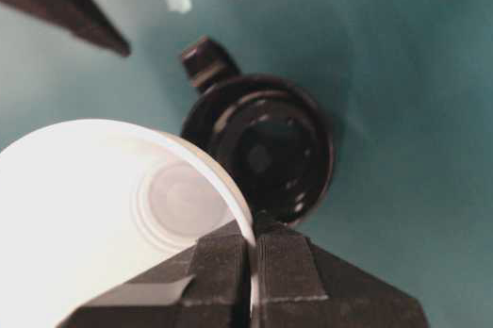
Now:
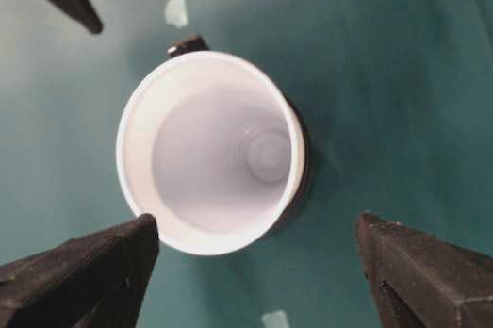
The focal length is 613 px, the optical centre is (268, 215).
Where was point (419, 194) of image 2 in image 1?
[445, 145]
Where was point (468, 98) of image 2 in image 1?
[483, 40]
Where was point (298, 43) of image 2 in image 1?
[304, 10]
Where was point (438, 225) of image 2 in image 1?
[466, 173]
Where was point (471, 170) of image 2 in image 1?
out of view
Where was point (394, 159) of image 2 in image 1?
[415, 114]
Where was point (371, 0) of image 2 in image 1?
out of view
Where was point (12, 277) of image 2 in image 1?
on the gripper
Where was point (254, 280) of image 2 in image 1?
hidden
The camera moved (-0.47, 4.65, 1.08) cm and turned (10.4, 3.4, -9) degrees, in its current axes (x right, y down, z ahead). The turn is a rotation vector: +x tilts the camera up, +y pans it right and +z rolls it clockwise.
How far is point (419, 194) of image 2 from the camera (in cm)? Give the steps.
Same point in image 1: (445, 145)
Lens distortion: small
Without the rotation = (445, 145) rotated by (-10.4, -3.4, 9) degrees = (406, 282)
Shift in y = 282 - 194 = 88 px
Pixels from centre = 282 - 215 = 67 px
Depth = (focal length * move down - pixels from centre * move ahead) / shift = (613 * 4.65 - 67 * 1.08) / 88 = (2850.45 - 72.36) / 88 = 2778.09 / 88 = 31.6 cm
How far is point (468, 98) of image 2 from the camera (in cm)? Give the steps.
Same point in image 1: (483, 40)
Lens distortion: small
Without the rotation = (483, 40) rotated by (-10.4, -3.4, 9) degrees = (452, 188)
Shift in y = 188 - 98 = 90 px
Pixels from centre = 188 - 215 = -27 px
Depth = (focal length * move down - pixels from centre * move ahead) / shift = (613 * 4.65 - (-27) * 1.08) / 90 = (2850.45 - (-29.16)) / 90 = 2879.61 / 90 = 32.0 cm
